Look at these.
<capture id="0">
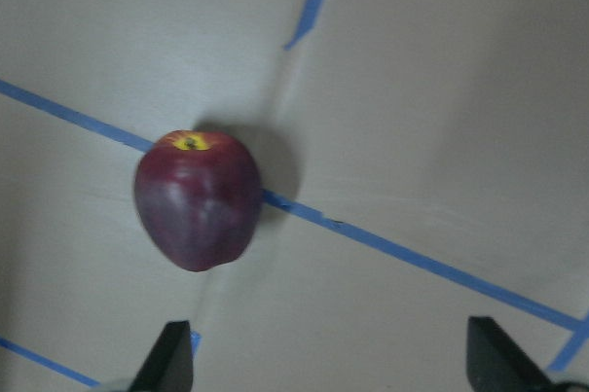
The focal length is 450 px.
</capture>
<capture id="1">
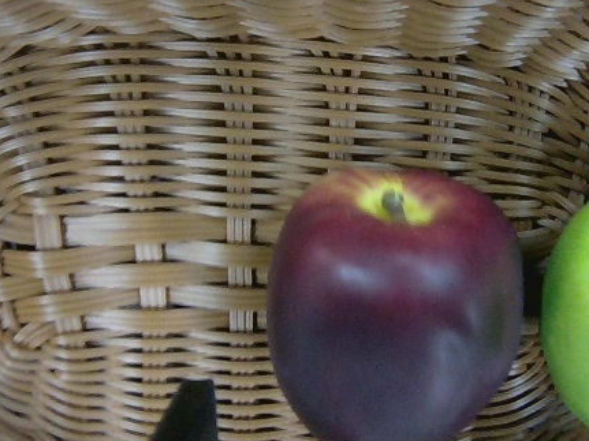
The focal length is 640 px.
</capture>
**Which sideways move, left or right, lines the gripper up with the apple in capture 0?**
left

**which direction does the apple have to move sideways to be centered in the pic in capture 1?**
left

